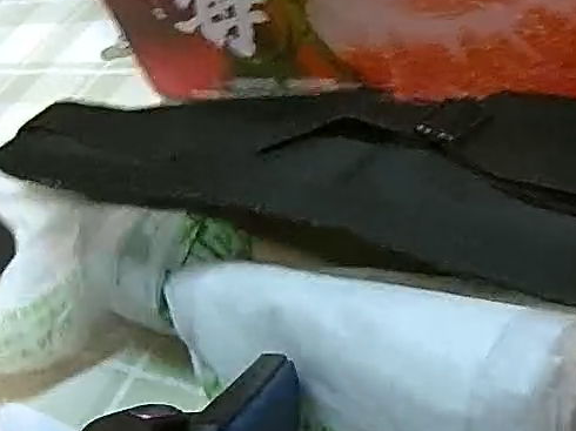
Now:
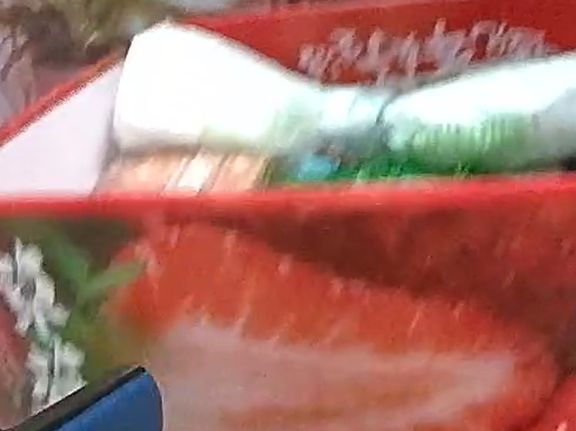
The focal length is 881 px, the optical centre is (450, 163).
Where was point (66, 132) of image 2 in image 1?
out of view
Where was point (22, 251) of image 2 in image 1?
out of view
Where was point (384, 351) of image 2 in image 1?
out of view
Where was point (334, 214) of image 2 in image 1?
out of view
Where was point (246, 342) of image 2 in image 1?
out of view
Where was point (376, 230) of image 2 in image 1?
out of view
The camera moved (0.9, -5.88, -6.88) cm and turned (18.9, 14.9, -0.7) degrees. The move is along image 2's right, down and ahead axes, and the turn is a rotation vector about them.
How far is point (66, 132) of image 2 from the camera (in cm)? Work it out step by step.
Same point in image 1: out of view, so can't triangulate
Depth ≈ 39.2 cm
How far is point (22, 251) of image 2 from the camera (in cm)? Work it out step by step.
Same point in image 1: out of view, so can't triangulate
Depth ≈ 27.8 cm
